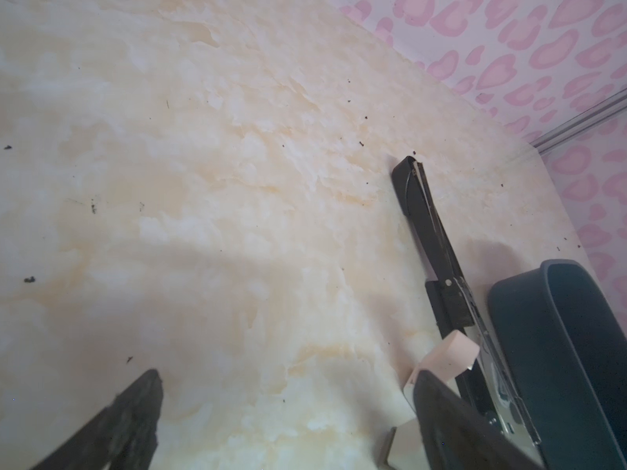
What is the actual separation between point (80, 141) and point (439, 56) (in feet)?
2.10

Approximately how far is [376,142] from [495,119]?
0.55 meters

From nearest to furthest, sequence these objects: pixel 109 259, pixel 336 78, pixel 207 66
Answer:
pixel 109 259, pixel 207 66, pixel 336 78

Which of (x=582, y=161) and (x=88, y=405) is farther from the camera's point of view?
(x=582, y=161)

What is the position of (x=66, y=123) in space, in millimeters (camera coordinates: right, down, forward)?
(-164, -69, 157)

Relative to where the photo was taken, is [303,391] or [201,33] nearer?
[303,391]

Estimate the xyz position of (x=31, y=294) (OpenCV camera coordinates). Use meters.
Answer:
(-0.146, 0.029, 0.121)

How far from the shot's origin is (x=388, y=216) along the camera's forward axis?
309 millimetres

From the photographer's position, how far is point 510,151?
25.18 inches

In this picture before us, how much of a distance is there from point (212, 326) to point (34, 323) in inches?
3.54

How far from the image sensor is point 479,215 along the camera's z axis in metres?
0.43

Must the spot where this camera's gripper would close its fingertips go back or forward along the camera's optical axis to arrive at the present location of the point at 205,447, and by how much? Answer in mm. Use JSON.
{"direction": "forward", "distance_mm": 48}

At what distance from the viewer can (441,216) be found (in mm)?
373

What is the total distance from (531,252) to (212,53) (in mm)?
559

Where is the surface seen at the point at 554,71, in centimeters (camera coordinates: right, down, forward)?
(50.4, -32.3, 61.7)

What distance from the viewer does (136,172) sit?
0.17 m

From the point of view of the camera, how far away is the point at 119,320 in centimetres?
13.8

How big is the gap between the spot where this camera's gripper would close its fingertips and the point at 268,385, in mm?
91

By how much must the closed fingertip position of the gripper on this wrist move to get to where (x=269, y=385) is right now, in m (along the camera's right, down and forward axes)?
(-0.019, 0.043, 0.079)

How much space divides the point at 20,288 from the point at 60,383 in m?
0.05

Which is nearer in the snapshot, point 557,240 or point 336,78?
point 336,78

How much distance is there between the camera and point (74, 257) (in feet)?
0.45

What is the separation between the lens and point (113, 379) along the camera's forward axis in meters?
0.13

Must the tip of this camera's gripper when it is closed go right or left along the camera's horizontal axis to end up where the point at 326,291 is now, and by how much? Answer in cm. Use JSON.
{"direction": "right", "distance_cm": 2.1}

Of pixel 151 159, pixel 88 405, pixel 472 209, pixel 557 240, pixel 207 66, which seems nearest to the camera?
pixel 88 405

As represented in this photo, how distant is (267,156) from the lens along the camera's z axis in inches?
9.58

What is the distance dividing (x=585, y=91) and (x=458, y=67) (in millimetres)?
320
